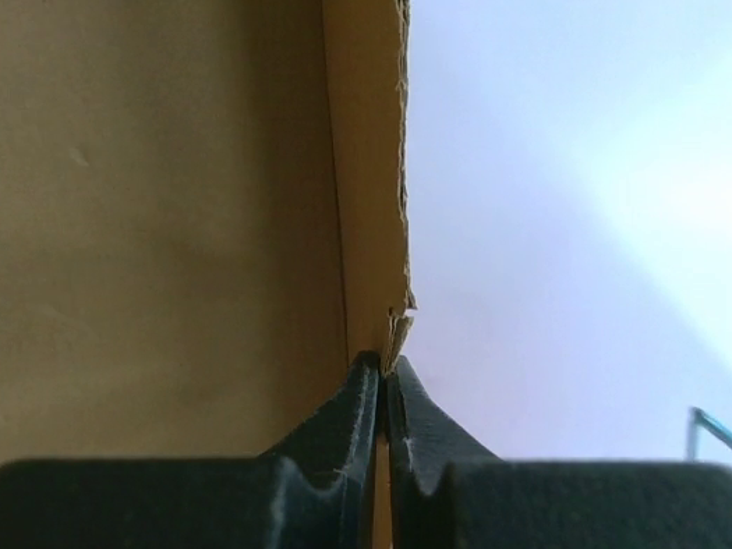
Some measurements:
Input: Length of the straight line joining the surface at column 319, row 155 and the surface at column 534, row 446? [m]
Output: Somewhere around 0.459 metres.
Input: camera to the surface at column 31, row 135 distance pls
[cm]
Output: 15.4 centimetres from the camera.
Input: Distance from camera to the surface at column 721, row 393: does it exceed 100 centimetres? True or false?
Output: false
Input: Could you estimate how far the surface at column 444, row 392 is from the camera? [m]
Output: I'd estimate 0.494 metres.
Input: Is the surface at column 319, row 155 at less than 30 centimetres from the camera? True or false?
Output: true
